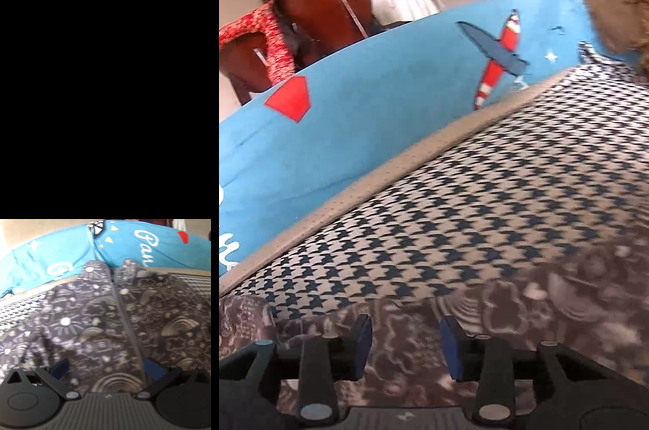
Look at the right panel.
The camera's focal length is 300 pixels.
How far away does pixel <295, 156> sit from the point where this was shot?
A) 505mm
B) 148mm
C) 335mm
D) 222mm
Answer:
C)
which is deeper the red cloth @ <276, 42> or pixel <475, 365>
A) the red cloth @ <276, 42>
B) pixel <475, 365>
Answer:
A)
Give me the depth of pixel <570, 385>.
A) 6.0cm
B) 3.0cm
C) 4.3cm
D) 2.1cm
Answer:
A)
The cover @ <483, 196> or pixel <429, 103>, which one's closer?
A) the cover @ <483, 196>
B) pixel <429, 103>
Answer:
A)
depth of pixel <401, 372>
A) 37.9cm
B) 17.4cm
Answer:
B)
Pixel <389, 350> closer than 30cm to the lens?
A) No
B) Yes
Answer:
B)
